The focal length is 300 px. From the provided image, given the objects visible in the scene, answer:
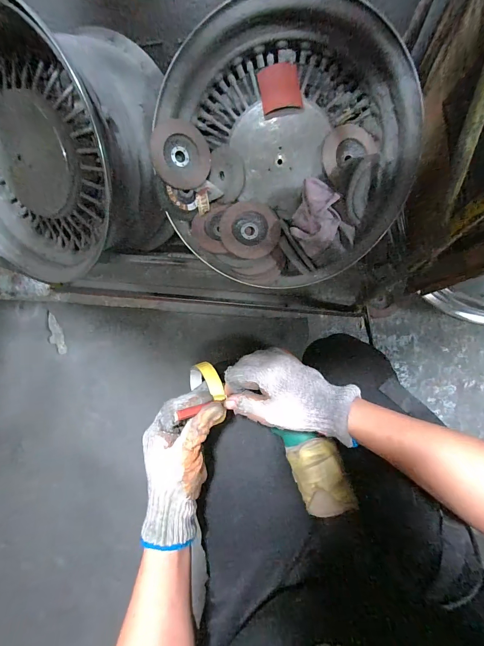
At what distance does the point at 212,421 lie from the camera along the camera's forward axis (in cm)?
34.6

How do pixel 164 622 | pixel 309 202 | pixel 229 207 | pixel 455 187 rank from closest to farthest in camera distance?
pixel 164 622, pixel 455 187, pixel 309 202, pixel 229 207

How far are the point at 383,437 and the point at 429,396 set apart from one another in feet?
1.512

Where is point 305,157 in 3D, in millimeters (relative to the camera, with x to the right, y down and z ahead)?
(95, -247, 453)

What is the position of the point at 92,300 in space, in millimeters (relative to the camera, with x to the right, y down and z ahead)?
(-389, -57, 792)

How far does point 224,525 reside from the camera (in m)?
0.390

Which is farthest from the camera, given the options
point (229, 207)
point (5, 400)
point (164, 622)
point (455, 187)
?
point (5, 400)

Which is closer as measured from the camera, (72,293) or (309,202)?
(309,202)

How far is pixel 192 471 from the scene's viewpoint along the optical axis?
1.099ft

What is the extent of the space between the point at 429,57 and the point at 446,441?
53.4cm

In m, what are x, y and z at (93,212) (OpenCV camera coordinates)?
(-0.250, -0.185, 0.510)

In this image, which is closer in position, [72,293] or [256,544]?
[256,544]

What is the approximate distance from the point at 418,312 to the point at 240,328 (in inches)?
16.52

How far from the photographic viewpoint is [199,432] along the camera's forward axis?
343 millimetres

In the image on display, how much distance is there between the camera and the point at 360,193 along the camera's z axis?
43.3 cm

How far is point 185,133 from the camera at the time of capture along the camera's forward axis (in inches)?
18.17

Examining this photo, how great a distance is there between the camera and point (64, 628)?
0.693 metres

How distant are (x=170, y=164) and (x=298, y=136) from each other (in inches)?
7.74

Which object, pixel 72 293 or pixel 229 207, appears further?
pixel 72 293

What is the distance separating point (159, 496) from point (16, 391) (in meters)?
0.653

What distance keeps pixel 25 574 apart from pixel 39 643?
6.31 inches

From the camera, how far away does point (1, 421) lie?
76.1 centimetres

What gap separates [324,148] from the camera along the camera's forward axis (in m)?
0.444
